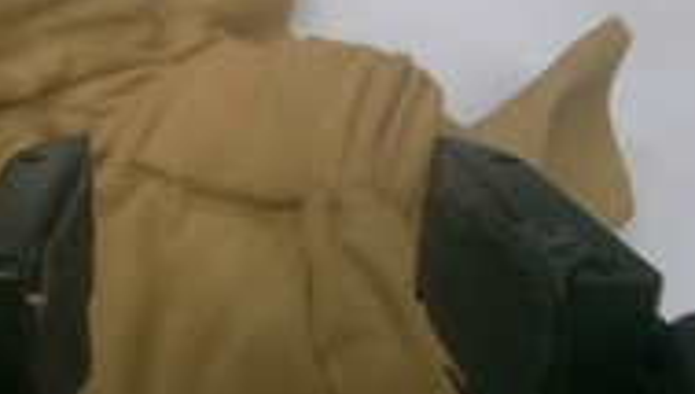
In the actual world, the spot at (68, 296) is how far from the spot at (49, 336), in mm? Roughly 8 mm in a straight line.
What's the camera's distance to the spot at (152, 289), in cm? Its depth is about 16.7 cm.
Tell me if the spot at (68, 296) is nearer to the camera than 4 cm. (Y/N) N
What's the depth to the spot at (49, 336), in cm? Looks like 7.4 cm.
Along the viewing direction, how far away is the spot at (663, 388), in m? It's about 0.073 m away.
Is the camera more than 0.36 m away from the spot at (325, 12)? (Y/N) N
